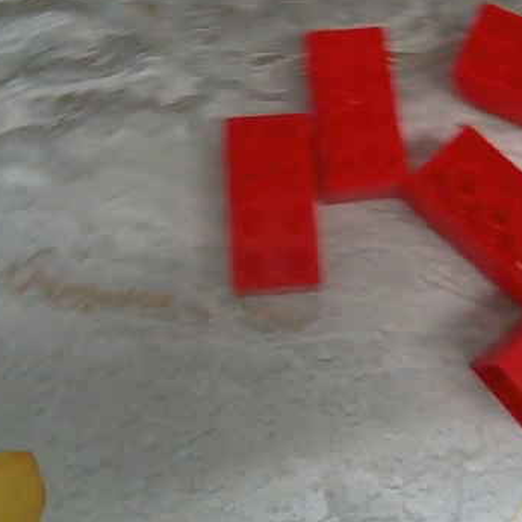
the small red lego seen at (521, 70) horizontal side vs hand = Right
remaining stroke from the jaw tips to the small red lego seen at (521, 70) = 0.165 meters
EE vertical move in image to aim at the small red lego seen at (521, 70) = Up
